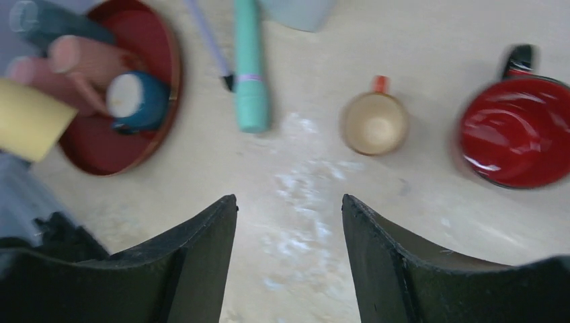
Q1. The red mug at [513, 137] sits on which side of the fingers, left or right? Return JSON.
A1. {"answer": "right"}

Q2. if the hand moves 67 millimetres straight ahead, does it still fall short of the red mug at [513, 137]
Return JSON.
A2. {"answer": true}

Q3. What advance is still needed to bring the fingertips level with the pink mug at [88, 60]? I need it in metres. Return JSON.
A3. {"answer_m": 0.302}

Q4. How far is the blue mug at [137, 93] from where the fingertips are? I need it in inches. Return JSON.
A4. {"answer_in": 13.7}

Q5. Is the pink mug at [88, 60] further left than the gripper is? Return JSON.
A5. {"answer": true}

